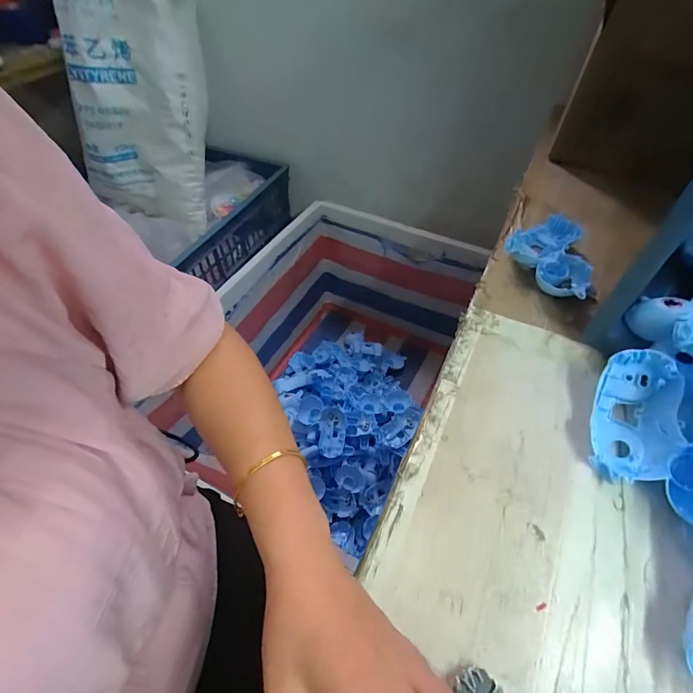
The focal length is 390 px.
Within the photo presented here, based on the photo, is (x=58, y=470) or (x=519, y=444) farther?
(x=519, y=444)

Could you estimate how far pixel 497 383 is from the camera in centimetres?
41.9

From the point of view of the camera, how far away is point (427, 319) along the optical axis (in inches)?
49.70

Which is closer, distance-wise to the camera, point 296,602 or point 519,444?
point 296,602

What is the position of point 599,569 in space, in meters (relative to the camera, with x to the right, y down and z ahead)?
(0.205, 0.181, 0.313)

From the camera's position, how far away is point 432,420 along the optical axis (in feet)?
1.290

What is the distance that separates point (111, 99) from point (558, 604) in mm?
1406

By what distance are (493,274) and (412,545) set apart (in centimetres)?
36.5

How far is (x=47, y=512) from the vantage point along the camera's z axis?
0.161 meters

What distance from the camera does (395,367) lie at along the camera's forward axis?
49.97 inches

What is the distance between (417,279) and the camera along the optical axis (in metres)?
1.155

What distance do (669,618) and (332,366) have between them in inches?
37.41

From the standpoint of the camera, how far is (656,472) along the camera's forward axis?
1.127ft

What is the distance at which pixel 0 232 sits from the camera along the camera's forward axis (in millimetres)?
156

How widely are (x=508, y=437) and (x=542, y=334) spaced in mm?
151

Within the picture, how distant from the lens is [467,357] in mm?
443

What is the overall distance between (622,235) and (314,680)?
693mm

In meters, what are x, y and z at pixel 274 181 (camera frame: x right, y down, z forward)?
(-0.240, -0.551, 1.290)

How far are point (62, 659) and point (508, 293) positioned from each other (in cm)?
51.3

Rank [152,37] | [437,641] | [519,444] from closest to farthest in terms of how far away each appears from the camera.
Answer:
[437,641]
[519,444]
[152,37]

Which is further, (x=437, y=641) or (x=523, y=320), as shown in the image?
(x=523, y=320)

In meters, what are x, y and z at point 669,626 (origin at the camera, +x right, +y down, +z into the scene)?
(0.242, 0.209, 0.289)

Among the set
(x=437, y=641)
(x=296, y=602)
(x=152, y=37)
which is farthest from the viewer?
(x=152, y=37)
